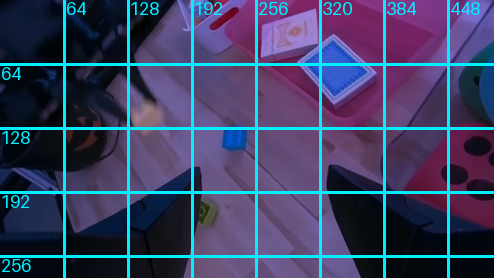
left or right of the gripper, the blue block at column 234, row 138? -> left
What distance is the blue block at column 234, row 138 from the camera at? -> approximately 38.0 cm
